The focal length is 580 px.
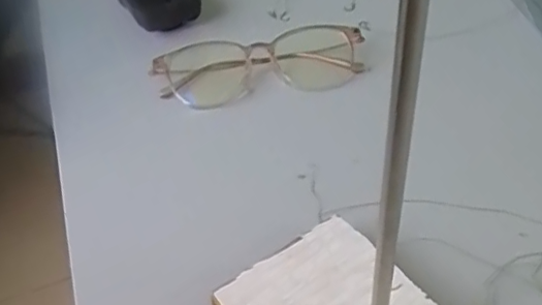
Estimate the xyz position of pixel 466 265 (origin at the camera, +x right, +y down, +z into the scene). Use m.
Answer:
(0.084, 0.049, 0.249)

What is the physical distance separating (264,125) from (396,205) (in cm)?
22.4

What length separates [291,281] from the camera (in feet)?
0.768

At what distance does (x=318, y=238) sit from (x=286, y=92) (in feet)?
0.447

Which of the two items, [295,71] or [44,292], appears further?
[44,292]

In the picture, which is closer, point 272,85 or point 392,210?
point 392,210

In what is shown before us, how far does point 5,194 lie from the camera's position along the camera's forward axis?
1050 mm

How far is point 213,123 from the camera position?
1.200 feet

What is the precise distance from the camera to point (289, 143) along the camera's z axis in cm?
39.7

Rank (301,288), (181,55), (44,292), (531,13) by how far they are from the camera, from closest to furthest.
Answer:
(301,288)
(181,55)
(531,13)
(44,292)

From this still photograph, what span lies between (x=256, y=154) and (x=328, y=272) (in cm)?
16.8

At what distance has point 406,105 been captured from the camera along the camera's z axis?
0.133 m

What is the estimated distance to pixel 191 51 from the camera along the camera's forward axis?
36.0 centimetres

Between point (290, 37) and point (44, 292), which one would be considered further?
point (44, 292)

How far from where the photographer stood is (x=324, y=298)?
8.95 inches

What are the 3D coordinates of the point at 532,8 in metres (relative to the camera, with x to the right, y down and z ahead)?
(0.180, -0.099, 0.398)

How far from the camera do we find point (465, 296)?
24.0 centimetres

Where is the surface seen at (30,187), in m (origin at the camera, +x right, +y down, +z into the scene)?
(-0.431, 0.063, 1.033)

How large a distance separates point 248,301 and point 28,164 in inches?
33.40

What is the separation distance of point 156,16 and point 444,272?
250 mm

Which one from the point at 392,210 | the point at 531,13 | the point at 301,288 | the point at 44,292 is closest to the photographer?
the point at 392,210

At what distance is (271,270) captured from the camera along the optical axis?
238mm

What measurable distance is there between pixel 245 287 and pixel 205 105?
148mm
